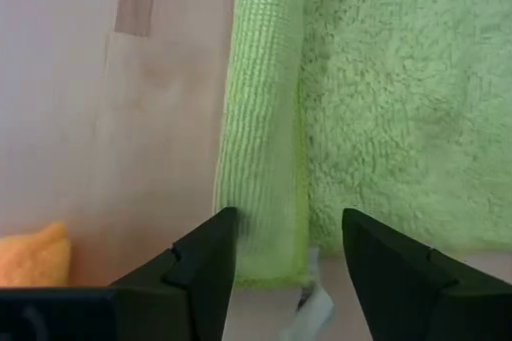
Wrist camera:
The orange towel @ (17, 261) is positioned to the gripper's left.
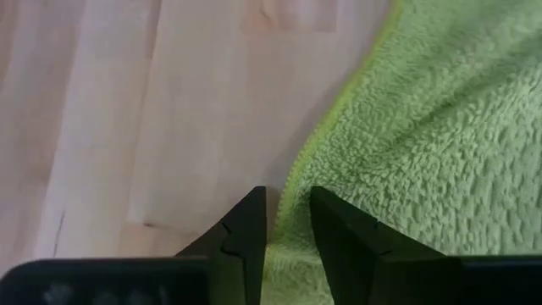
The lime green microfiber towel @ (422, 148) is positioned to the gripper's right.
